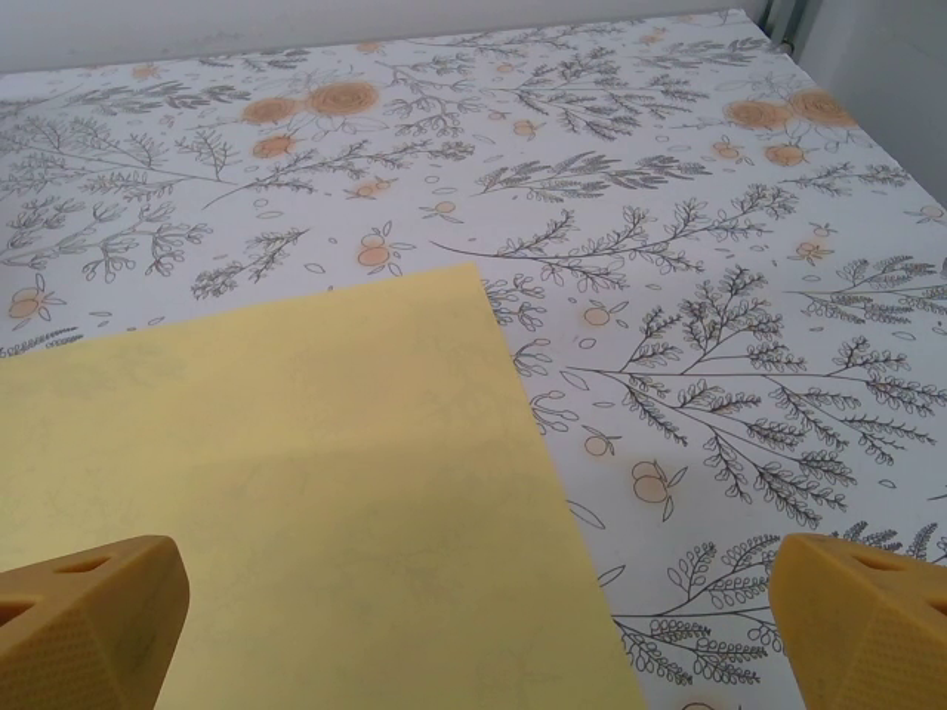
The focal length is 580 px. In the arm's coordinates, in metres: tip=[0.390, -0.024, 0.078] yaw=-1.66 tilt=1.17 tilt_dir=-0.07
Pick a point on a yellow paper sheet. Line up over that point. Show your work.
Yellow paper sheet: at (336, 454)
Where the gripper would land: (490, 665)
Gap right in the image: about -0.047 m
Gap up in the image: about 0.060 m
Image right, in the arm's axes = (cos(yaw), sin(yaw)) = (cos(-1.66), sin(-1.66)) = (-0.089, -0.996)
Image up, in the arm's axes = (-sin(yaw), cos(yaw)) = (0.996, -0.089)
Move = gap right * image right + gap up * image up = -0.047 * (-0.089, -0.996) + 0.060 * (0.996, -0.089) = (0.064, 0.041) m
Target = tip + move = (0.390, -0.024) + (0.064, 0.041) = (0.454, 0.017) m
Length of the move = sqrt(0.064^2 + 0.041^2) = 0.076 m
Already lined up (within 0.02 m)? 0.076 >= 0.02, so no
